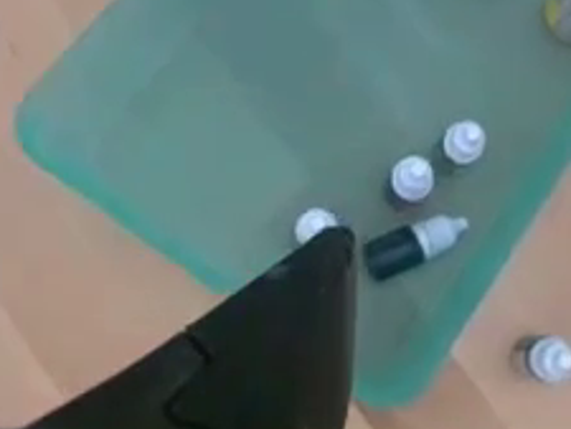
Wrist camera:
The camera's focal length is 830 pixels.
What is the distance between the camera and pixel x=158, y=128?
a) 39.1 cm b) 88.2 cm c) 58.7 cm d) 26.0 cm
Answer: a)
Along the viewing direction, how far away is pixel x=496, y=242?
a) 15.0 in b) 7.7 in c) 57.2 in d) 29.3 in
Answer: a)
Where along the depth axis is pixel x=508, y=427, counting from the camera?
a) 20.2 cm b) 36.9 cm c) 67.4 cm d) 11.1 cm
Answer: b)
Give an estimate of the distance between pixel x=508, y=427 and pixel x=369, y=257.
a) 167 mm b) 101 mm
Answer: b)
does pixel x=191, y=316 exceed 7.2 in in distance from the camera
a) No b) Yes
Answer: b)
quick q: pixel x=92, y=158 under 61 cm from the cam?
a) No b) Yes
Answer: b)
